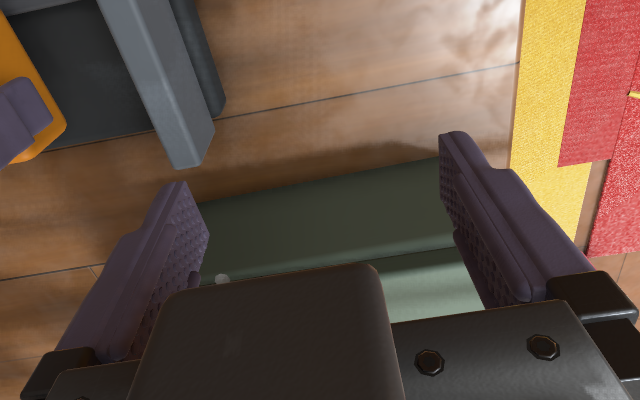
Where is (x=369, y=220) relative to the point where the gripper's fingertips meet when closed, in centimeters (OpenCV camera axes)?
(4.2, 2.1, 17.0)

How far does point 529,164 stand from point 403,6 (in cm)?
102.1

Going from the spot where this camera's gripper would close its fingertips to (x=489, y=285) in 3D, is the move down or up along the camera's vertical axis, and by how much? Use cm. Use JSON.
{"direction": "down", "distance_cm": 2.8}

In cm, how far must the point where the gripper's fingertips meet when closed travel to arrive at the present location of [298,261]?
15.9

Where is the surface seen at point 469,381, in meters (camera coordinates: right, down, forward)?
(0.023, 0.028, 0.062)

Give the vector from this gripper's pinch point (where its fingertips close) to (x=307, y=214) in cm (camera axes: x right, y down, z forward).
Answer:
(-0.9, 1.7, 19.5)

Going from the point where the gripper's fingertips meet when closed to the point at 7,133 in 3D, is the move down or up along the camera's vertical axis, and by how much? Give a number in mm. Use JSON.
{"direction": "up", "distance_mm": 29}

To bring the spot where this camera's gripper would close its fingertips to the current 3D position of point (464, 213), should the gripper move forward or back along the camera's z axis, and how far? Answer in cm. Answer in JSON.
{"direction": "back", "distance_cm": 3.0}

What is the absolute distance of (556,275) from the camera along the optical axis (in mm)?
85

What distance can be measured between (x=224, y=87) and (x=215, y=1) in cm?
6.6

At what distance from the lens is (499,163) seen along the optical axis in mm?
391

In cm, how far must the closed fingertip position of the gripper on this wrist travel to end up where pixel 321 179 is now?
23.7

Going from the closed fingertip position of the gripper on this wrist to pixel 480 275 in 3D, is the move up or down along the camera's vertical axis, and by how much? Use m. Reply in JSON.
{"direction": "down", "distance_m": 0.027}

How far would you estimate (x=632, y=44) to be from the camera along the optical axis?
3.233 ft

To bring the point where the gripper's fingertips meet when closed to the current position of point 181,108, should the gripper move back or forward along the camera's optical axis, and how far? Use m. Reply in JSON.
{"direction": "forward", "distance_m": 0.110}

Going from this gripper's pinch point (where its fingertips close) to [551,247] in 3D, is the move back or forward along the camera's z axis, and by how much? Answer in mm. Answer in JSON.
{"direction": "back", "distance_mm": 66}

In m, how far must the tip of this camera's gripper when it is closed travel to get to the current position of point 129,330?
0.083

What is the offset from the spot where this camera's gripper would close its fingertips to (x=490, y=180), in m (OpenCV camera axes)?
(0.051, -0.001, -0.042)

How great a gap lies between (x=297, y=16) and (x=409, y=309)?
0.237 m

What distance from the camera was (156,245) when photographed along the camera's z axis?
0.123m
